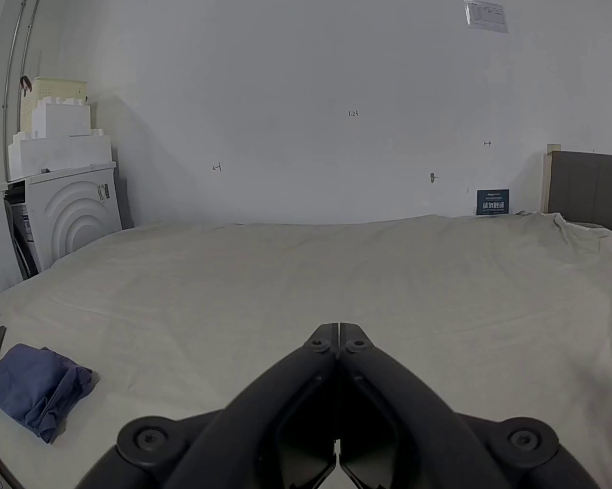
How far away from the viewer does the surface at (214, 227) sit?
Roughly 114.7 cm from the viewpoint.
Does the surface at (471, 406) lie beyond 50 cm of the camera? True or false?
false
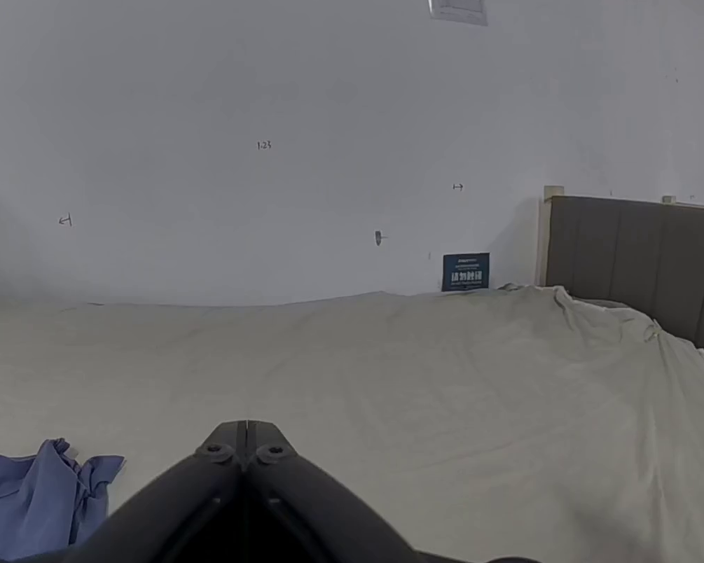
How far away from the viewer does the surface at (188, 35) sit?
Roughly 95.4 cm from the viewpoint.
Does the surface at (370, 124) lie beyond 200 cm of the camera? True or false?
false
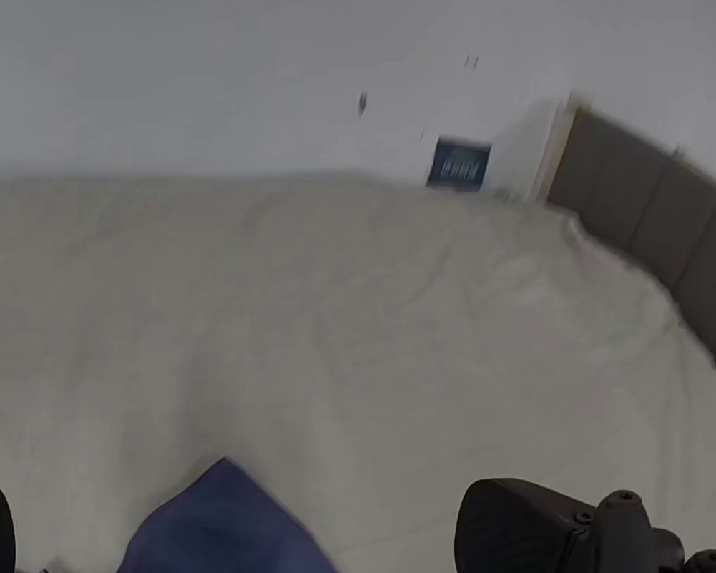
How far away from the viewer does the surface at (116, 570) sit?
Roughly 21.0 cm from the viewpoint.
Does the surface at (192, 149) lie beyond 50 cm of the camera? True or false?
true
